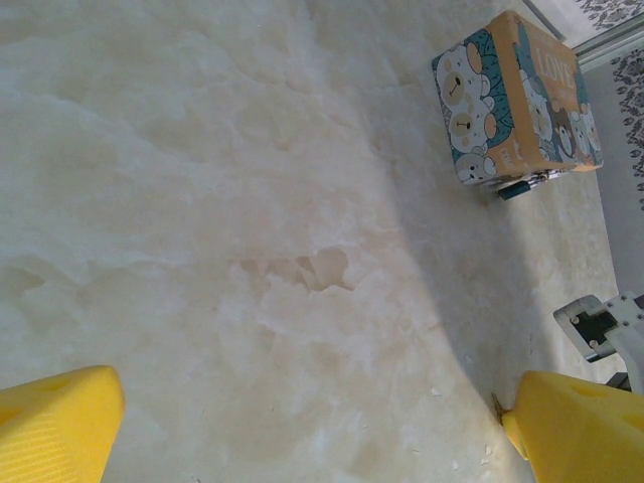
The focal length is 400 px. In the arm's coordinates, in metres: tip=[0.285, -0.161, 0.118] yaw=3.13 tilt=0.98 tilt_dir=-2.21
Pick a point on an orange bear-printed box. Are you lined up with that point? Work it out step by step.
Orange bear-printed box: at (517, 113)
Going straight down, the gripper lands at: (159, 374)
Error right in the image ≈ 0.232 m
Error up in the image ≈ 0.195 m
Image right, in the arm's axes = (cos(yaw), sin(yaw)) = (cos(3.13), sin(3.13)) = (-1.000, 0.012)
Image up, in the arm's axes = (-sin(yaw), cos(yaw)) = (-0.012, -1.000)
Move = error right × image right + error up × image up = 0.232 × (-1.000, 0.012) + 0.195 × (-0.012, -1.000) = (-0.234, -0.192) m
Target = tip + move = (0.285, -0.161) + (-0.234, -0.192) = (0.051, -0.353) m
Distance to move = √((-0.234)² + (-0.192)²) = 0.303 m
Lined up (within 0.02 m)? 0.303 ≥ 0.02, so no
